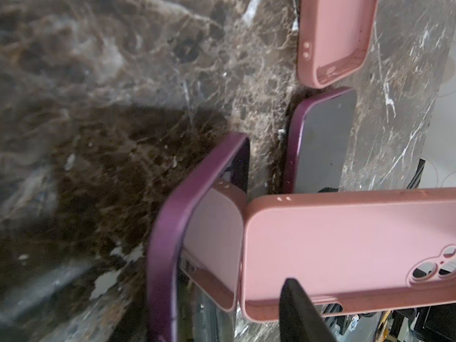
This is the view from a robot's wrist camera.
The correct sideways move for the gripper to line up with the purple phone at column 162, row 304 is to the left.
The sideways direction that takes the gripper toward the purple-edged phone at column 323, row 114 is right.
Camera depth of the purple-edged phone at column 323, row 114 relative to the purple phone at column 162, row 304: farther.
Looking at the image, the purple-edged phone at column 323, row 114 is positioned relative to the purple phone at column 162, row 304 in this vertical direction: up.
